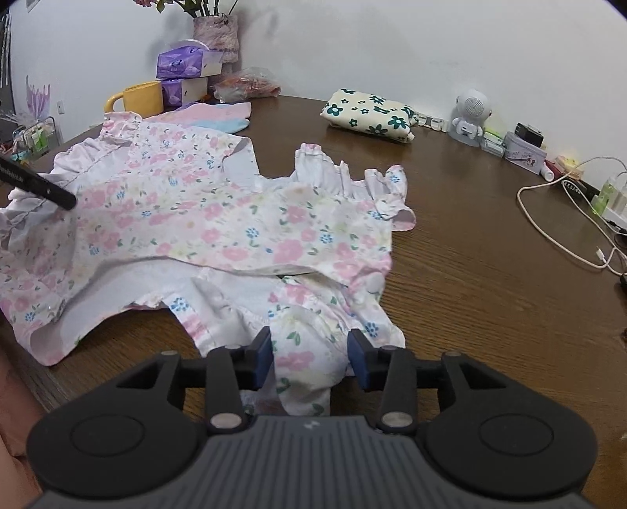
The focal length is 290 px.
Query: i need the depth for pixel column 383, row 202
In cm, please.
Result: I'd say 26.2 centimetres.
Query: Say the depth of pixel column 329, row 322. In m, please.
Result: The depth is 0.158 metres.
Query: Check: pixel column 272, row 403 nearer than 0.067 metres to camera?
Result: No.
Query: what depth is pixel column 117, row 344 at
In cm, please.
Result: It's roughly 15.3 centimetres from the lens.
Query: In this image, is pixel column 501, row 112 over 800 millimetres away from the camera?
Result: No.
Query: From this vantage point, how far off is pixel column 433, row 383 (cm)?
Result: About 8.1 centimetres from the camera.
